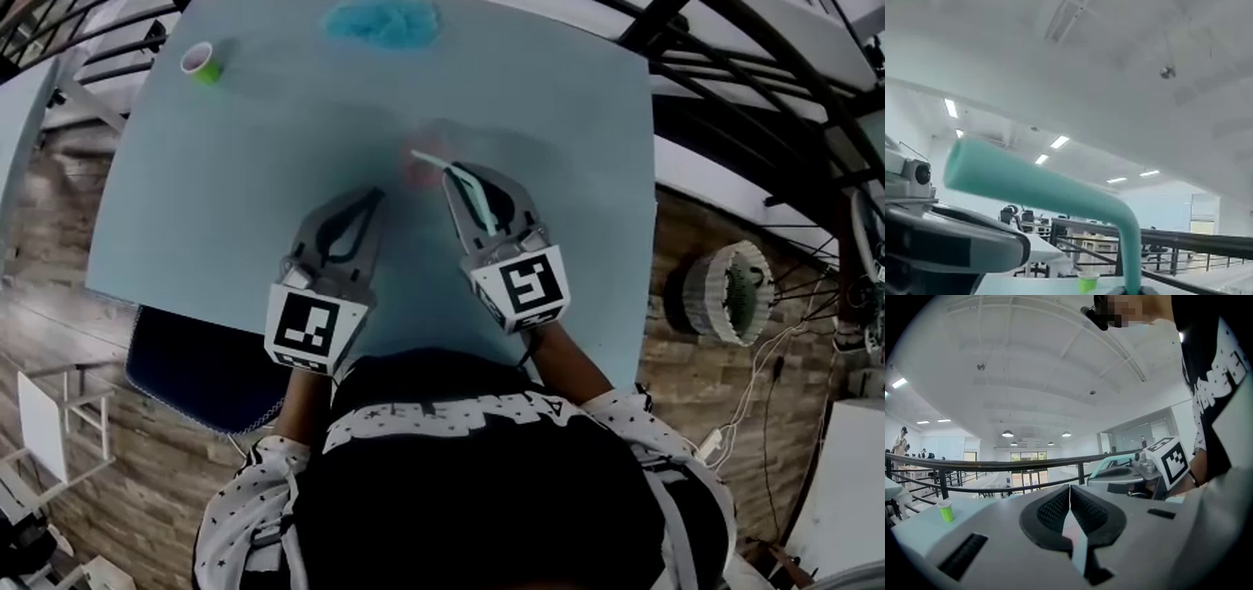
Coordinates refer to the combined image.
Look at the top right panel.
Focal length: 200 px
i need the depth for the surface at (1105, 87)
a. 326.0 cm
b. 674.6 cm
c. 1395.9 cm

a. 326.0 cm

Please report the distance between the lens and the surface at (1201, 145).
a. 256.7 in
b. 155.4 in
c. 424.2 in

b. 155.4 in

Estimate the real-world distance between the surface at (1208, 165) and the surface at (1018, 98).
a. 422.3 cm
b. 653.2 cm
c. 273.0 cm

a. 422.3 cm

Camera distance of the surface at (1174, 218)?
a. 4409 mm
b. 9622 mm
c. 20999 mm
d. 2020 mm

a. 4409 mm

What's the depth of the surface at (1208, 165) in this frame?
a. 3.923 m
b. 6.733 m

a. 3.923 m

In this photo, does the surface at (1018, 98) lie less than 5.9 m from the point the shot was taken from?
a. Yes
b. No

a. Yes

